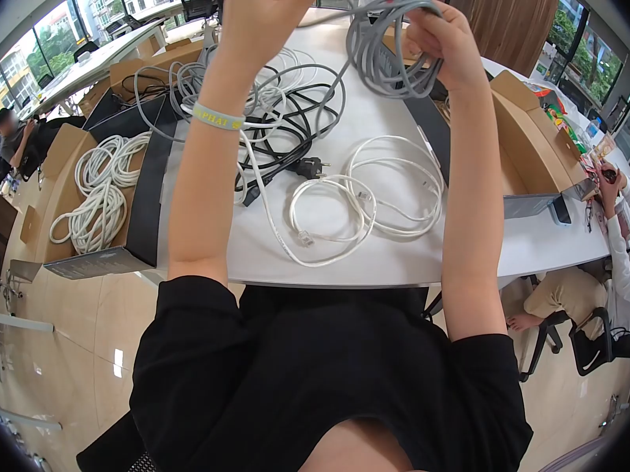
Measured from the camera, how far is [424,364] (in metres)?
0.202

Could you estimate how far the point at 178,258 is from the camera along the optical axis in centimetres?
23.3

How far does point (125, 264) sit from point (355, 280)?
30.6cm

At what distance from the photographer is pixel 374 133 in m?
0.404

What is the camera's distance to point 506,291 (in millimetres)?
933

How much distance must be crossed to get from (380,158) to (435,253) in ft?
0.578

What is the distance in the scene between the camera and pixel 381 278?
296mm

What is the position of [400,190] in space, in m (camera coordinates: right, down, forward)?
(0.135, -0.070, 0.358)

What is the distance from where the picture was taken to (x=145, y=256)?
274 mm

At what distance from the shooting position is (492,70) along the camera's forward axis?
0.403m

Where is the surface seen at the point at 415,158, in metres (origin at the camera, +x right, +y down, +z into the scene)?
(0.175, -0.132, 0.378)

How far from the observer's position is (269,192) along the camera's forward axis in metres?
0.346

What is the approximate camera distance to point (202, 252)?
0.236 meters

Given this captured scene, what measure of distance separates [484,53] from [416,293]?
70.85 inches

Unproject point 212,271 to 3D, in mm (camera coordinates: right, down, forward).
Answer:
(-109, 39, 241)

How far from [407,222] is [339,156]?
15.5cm
